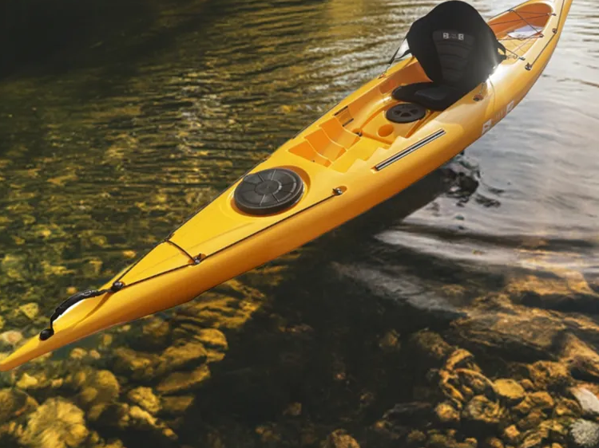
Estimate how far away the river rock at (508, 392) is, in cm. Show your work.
Endpoints: (493, 380), (523, 399)
Real size ~ 17.0 cm
Size in the image = sqrt((523 - 493)**2 + (399 - 380)**2) = 36 px
Focal length ~ 580 px
Distance = focal length * real size / size in the image = 580 * 17.0 / 36 = 273.9 cm
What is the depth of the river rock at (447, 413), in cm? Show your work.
Endpoints: (434, 411), (459, 411)
Real size ~ 11.5 cm
Size in the image = 459 - 434 = 25 px
Distance = focal length * real size / size in the image = 580 * 11.5 / 25 = 266.8 cm
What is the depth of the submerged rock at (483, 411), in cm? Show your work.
Endpoints: (462, 413), (504, 413)
Real size ~ 19.4 cm
Size in the image = 504 - 462 = 42 px
Distance = focal length * real size / size in the image = 580 * 19.4 / 42 = 267.9 cm
